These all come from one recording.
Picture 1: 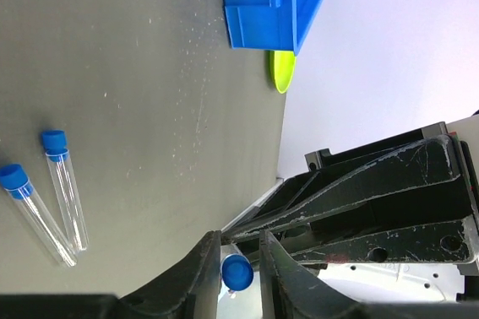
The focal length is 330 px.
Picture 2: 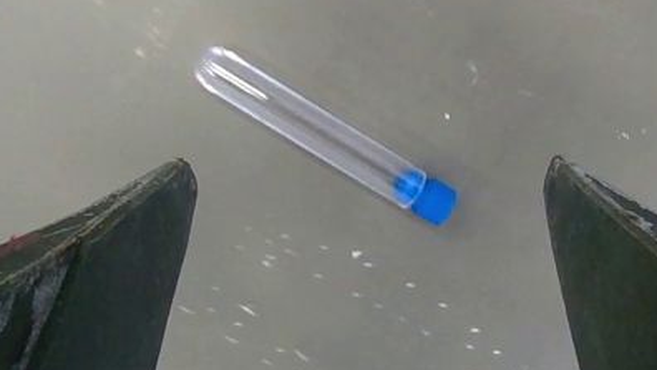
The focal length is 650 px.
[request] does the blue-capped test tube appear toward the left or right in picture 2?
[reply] left
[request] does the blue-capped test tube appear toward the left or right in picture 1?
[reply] left
